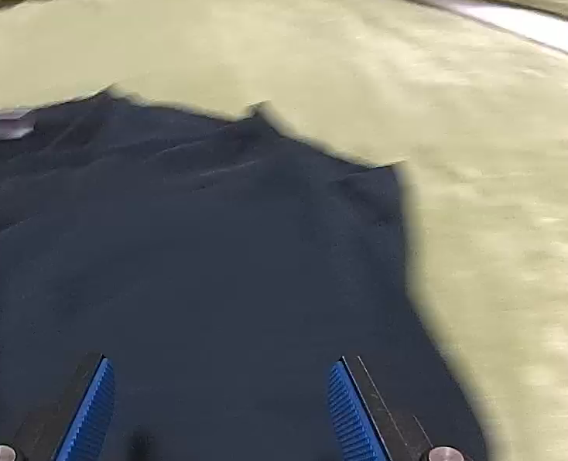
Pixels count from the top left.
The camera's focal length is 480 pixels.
quick check: the spot at column 471, row 46 or the spot at column 432, row 460 closer to cam?
1: the spot at column 471, row 46 2: the spot at column 432, row 460
2
In this picture, how far from the camera is the spot at column 230, row 343?
1: 94 mm 2: 201 mm
2
i need the depth for the spot at column 178, row 442
1: 265 mm 2: 169 mm
2
Given the spot at column 478, row 178 and the spot at column 394, row 8, return the one closer to the camera.
1: the spot at column 394, row 8 2: the spot at column 478, row 178
2
Can you tell how far the spot at column 280, row 352 is from the camera?
1: 198 mm 2: 337 mm
1
